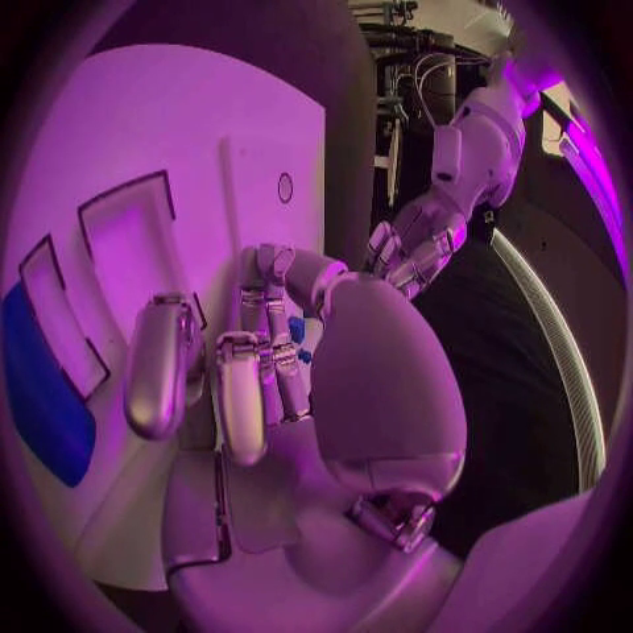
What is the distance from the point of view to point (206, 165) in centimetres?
7.9

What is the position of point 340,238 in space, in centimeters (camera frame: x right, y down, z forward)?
(5.6, -12.0, 32.4)

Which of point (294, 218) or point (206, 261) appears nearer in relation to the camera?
point (206, 261)

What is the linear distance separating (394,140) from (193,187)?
1469 millimetres

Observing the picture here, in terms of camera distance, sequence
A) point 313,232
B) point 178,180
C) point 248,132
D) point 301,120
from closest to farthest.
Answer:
point 178,180, point 248,132, point 301,120, point 313,232

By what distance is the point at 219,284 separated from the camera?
0.370ft

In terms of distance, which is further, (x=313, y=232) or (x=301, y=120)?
(x=313, y=232)

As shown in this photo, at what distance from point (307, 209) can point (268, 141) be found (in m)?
0.083

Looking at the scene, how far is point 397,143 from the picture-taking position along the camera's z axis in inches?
37.76

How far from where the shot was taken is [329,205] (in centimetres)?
24.3

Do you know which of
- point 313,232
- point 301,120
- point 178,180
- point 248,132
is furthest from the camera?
point 313,232

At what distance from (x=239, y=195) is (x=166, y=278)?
0.208ft

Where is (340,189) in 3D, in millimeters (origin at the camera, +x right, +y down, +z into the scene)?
(50, -174, 271)

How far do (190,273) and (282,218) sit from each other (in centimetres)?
9.2

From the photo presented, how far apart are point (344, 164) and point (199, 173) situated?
26.6cm

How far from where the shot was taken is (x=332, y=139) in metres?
0.207

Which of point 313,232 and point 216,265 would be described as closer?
point 216,265

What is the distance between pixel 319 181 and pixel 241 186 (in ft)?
0.431

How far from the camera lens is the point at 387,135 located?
1003 mm

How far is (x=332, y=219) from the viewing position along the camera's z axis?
271 mm

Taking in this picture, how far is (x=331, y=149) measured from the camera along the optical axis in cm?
21.0

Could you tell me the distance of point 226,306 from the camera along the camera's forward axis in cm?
12.3

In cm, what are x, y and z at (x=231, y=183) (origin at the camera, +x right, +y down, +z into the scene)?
(-5.2, -6.9, 9.6)
